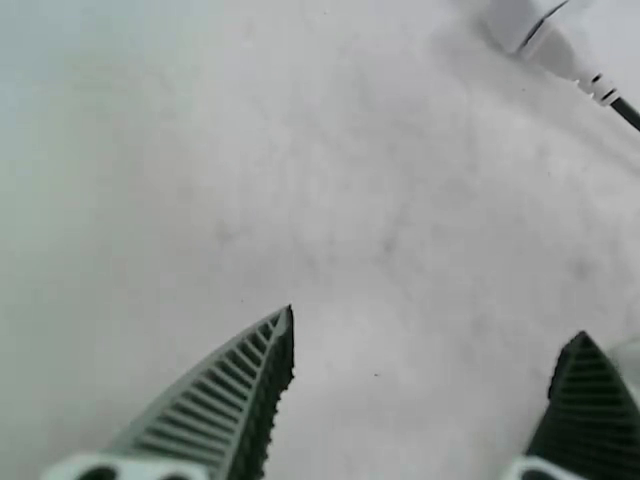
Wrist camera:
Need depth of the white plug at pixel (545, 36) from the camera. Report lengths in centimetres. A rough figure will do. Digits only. 16
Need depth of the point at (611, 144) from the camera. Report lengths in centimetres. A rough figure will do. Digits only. 17
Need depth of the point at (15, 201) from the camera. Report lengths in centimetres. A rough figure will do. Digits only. 20
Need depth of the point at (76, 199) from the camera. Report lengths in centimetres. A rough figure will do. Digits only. 19
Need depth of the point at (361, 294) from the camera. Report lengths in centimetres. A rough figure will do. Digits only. 18
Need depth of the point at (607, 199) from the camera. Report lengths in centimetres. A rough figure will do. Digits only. 17
